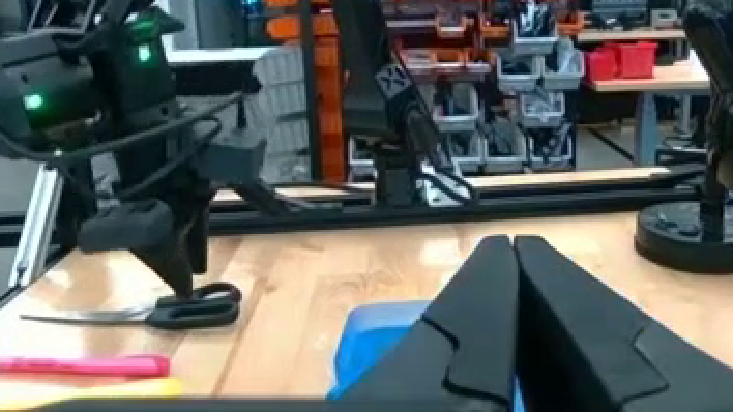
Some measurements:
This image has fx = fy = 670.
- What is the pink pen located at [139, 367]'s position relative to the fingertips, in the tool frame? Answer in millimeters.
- left: 226 millimeters, down: 256 millimeters, forward: 290 millimeters
